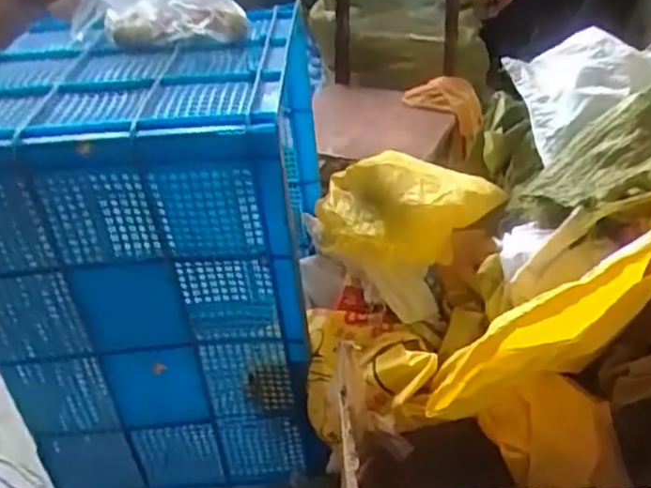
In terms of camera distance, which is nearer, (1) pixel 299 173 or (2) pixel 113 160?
(2) pixel 113 160

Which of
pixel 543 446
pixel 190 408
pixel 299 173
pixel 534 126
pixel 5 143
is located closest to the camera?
pixel 5 143

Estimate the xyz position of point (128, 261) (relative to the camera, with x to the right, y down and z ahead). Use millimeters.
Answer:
(-273, 24, 1047)

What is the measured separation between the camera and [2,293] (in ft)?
3.496

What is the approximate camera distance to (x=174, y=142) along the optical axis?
95.6 centimetres

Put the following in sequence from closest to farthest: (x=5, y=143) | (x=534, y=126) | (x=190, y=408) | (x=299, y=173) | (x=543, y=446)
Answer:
(x=5, y=143) → (x=543, y=446) → (x=190, y=408) → (x=534, y=126) → (x=299, y=173)

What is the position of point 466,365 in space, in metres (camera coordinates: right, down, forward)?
(0.190, 0.164, 0.949)

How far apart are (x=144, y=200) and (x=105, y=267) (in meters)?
0.137

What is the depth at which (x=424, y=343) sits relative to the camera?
3.891 feet

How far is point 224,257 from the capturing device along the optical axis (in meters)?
1.031

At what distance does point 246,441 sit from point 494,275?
1.658ft

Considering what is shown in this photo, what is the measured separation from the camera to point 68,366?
3.741 ft

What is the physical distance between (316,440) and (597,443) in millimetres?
458

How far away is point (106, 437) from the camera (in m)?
1.218

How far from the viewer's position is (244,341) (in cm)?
114.0

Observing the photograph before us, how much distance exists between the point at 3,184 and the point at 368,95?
3.174 ft

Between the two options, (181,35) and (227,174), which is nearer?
(227,174)

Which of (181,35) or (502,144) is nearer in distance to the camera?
(181,35)

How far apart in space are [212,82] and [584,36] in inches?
29.50

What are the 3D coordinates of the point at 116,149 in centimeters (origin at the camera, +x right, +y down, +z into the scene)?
(-26.4, -12.1, 95.5)

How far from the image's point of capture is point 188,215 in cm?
99.6

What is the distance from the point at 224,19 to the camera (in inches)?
45.74

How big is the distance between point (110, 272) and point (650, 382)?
0.782 metres
